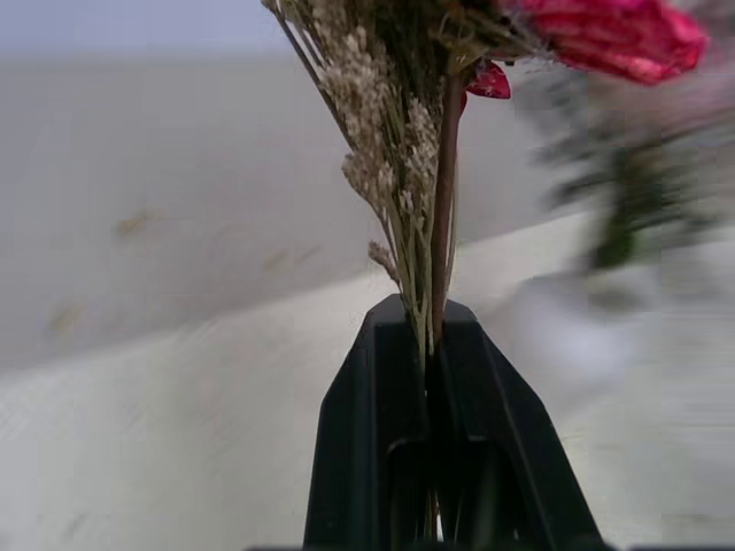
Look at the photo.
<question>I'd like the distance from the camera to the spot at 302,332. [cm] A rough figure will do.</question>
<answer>Looks like 34 cm.</answer>
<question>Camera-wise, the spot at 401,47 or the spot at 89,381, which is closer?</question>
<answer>The spot at 401,47 is in front.</answer>
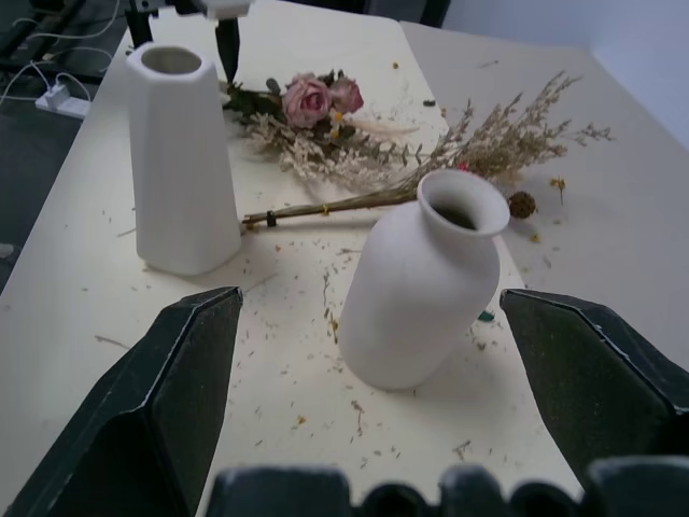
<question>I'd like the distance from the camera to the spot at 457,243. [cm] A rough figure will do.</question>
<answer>Looks like 20 cm.</answer>
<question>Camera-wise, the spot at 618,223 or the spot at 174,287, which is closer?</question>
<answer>The spot at 174,287 is in front.</answer>
